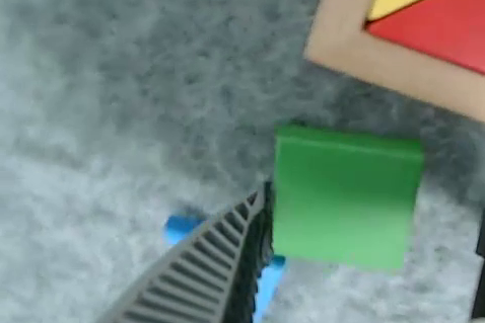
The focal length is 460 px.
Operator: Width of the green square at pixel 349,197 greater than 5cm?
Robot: no
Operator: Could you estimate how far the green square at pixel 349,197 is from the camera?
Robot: approx. 11.0cm
